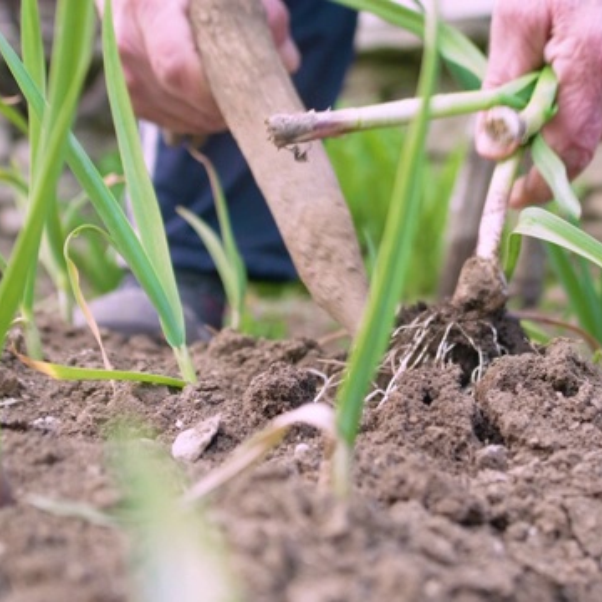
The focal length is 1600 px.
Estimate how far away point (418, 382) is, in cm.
81.2
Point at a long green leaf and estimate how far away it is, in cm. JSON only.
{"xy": [87, 181], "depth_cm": 79.2}
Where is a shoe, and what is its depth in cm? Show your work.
Location: (147, 320)
Edges: (74, 315), (224, 303)
Apparent size = sqrt((224 - 74)^2 + (315 - 303)^2) = 150 px
Actual size: about 11.4 cm
Depth = focal length * actual size / apparent size = 1600 * 11.4 / 150 = 121.6 cm
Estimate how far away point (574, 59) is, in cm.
92.7
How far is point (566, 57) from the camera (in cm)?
92.9
